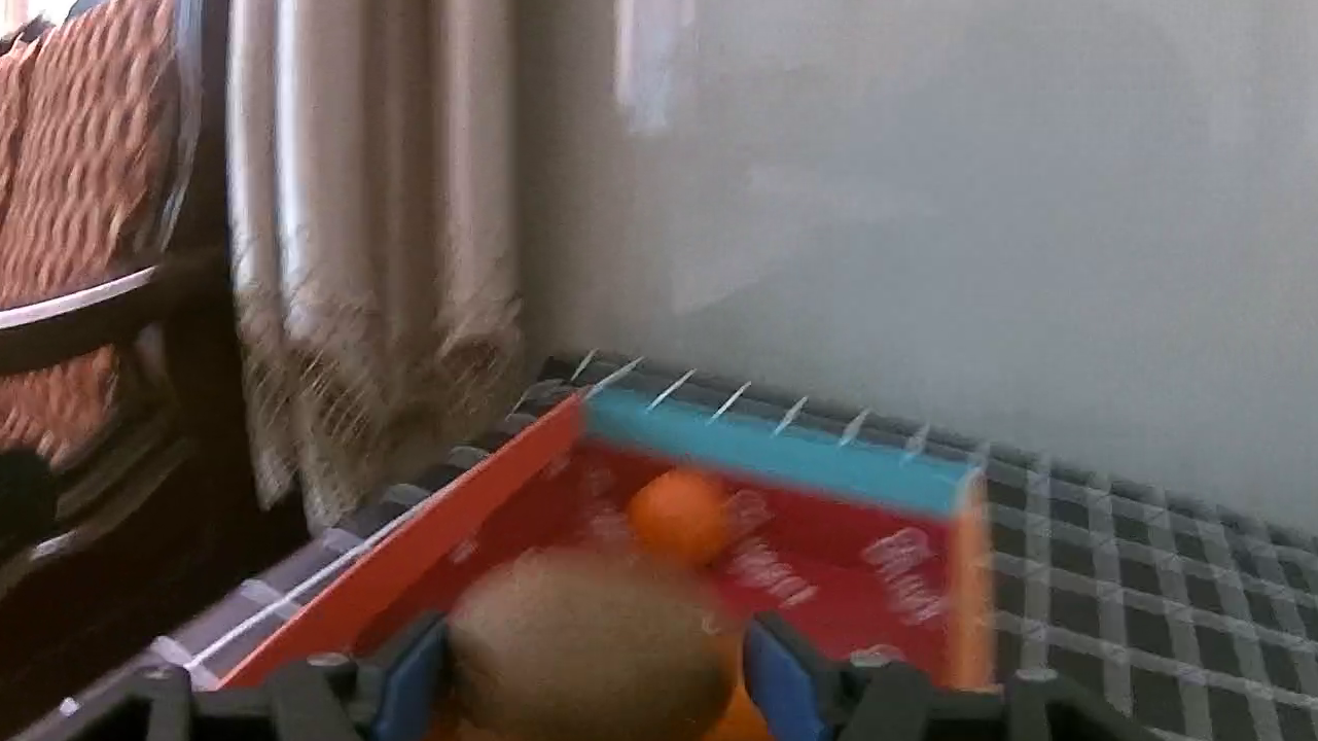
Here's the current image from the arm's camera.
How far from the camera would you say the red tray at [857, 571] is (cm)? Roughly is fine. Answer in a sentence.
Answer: The red tray at [857, 571] is at a depth of 30 cm.
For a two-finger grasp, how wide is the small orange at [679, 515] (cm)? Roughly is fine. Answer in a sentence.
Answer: In reality, the small orange at [679, 515] is 4 cm wide.
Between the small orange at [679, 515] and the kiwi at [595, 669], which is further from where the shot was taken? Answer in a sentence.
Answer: Between the kiwi at [595, 669] and the small orange at [679, 515], the more distant from the lens is the small orange.
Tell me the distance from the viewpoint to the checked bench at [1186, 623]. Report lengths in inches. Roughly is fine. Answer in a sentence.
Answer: The range from the camera to the checked bench at [1186, 623] is 11 in.
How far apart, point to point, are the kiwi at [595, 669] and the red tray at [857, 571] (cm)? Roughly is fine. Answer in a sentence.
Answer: The straight-line distance between the kiwi at [595, 669] and the red tray at [857, 571] is 20 cm.
